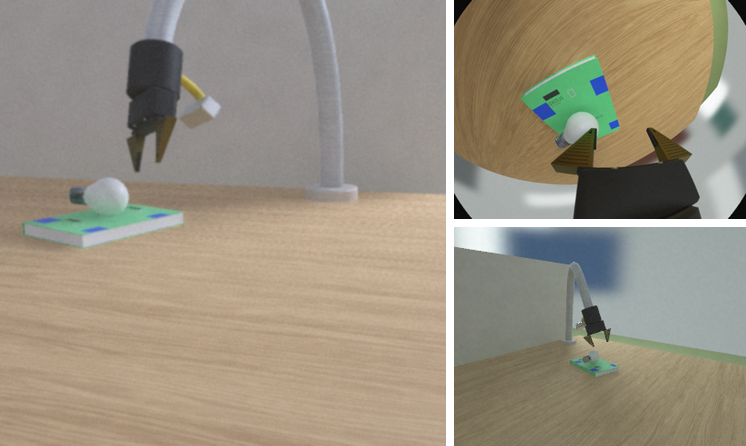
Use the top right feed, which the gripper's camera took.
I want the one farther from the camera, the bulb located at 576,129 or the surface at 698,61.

the surface at 698,61

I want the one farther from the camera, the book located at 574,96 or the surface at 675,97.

the surface at 675,97

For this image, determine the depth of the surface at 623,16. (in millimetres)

about 99 mm

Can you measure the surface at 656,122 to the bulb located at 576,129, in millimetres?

about 303 mm

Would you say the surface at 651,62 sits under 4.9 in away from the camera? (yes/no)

no

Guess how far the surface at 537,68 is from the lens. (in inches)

about 4.7 in

